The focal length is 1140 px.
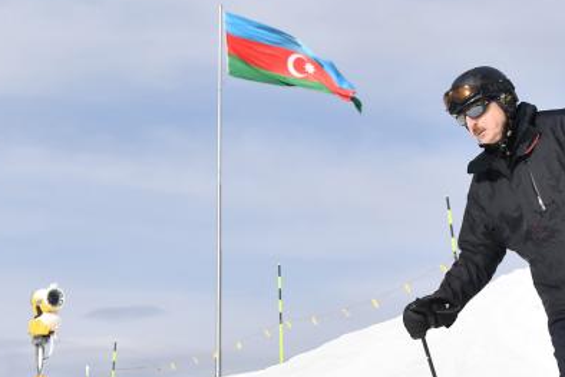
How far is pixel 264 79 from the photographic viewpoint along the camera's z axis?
62.4ft

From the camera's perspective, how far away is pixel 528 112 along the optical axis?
4.43 m

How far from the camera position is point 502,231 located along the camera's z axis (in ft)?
15.1

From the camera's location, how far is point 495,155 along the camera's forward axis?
14.8ft

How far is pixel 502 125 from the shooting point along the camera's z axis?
14.4 ft

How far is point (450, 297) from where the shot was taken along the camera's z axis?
483 cm

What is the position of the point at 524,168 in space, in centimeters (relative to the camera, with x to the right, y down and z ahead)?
(94, -8, 441)

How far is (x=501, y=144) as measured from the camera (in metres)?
4.43

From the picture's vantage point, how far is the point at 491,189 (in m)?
4.58

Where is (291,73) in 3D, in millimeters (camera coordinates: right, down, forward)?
(161, -1874, 18931)

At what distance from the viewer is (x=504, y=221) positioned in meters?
4.55

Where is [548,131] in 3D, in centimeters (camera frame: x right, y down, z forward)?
(103, -23, 440)
